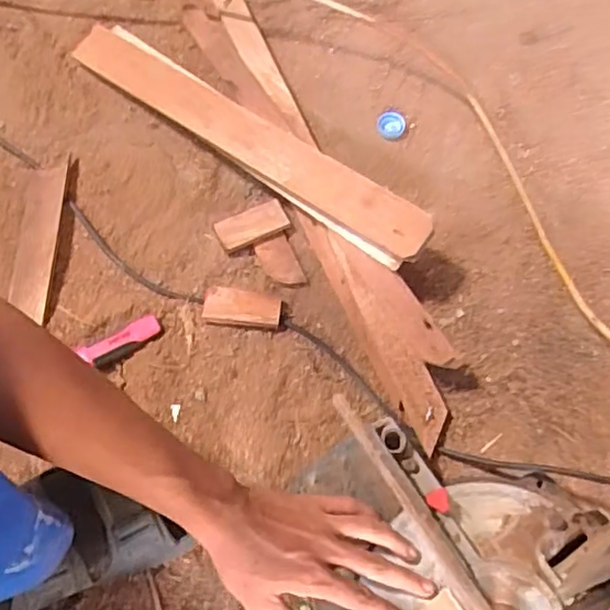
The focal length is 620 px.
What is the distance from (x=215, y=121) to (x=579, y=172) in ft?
1.39

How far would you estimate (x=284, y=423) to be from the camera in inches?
23.81

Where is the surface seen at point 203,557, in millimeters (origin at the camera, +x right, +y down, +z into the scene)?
(-87, 220, 556)

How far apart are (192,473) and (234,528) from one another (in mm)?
52

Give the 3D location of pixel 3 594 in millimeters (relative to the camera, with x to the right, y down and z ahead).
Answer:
(-195, 188, 424)

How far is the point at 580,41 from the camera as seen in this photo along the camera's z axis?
0.77 m

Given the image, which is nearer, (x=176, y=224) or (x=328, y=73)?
(x=176, y=224)

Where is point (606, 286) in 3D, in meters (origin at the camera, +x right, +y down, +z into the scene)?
(0.329, -0.020, 0.657)

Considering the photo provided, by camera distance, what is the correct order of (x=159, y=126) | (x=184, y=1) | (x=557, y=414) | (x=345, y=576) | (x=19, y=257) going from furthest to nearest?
(x=184, y=1) → (x=159, y=126) → (x=19, y=257) → (x=557, y=414) → (x=345, y=576)

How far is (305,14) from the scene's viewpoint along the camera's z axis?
823mm

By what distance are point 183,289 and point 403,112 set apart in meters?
0.34

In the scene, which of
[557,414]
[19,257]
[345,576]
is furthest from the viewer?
[19,257]

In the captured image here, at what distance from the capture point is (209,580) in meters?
0.55

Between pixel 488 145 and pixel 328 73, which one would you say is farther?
pixel 328 73

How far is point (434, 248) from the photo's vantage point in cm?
67.5

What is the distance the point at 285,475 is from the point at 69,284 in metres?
0.32

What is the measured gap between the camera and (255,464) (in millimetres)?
600

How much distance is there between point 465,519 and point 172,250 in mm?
407

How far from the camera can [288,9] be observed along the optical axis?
83.8 centimetres

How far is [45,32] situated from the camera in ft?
2.78

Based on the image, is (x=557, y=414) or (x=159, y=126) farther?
(x=159, y=126)

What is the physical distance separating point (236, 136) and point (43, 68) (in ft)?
1.06

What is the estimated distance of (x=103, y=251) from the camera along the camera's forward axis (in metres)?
0.71
